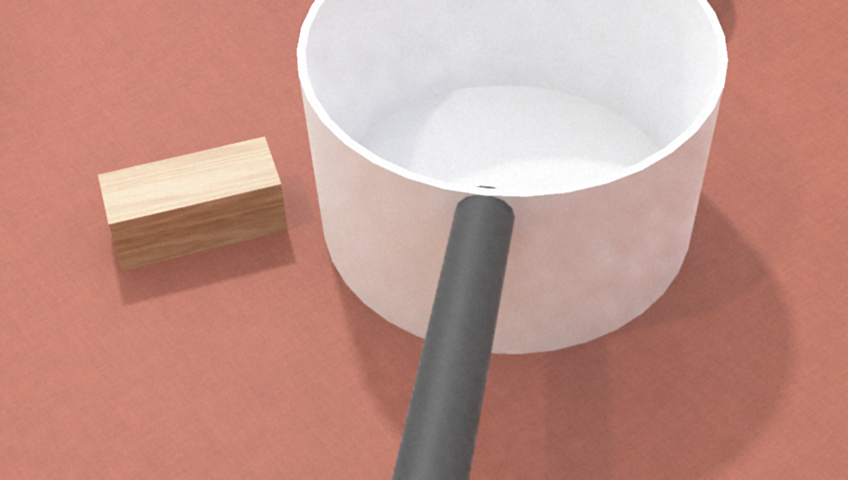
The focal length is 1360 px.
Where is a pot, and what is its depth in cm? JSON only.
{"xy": [512, 131], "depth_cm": 63.9}
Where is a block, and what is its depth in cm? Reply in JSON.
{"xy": [193, 203], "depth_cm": 57.7}
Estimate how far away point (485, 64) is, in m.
0.652
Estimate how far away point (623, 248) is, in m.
0.522
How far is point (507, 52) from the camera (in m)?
0.647
